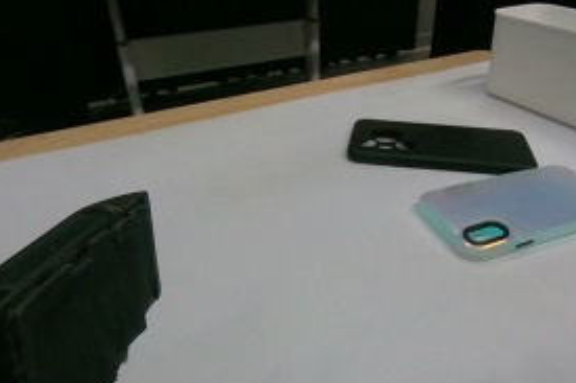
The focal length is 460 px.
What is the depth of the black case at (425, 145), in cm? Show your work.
Physical size ≈ 16.0 cm
Endpoints: (351, 140), (530, 154)
Size in the image = √((530 - 351)² + (154 - 140)²) = 180 px
Distance from the camera = focal length · physical size / size in the image = 460 · 16.0 / 180 = 40.9 cm
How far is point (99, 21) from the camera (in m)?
1.610
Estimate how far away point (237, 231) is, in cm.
31.5
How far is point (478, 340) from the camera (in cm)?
24.1
